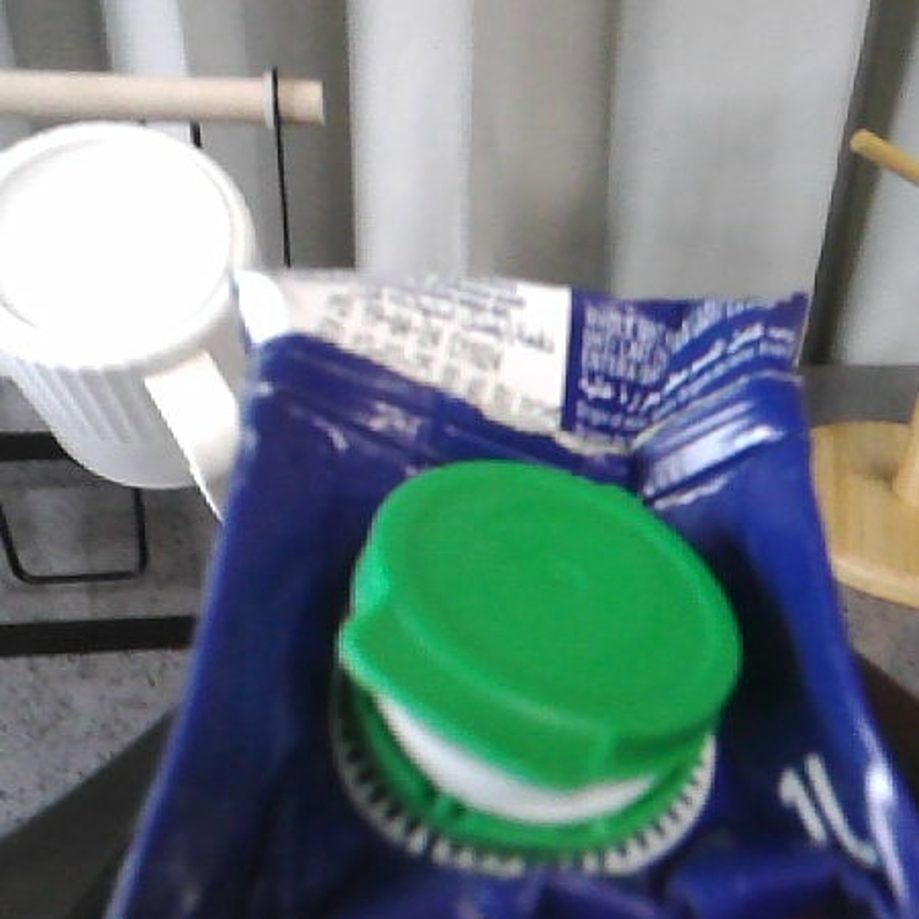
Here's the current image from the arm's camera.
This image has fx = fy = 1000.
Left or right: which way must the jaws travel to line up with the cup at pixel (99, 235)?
left

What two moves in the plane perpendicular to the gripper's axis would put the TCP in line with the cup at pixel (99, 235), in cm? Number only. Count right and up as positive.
[-11.7, 3.1]

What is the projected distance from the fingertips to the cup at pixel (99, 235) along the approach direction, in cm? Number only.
17.5

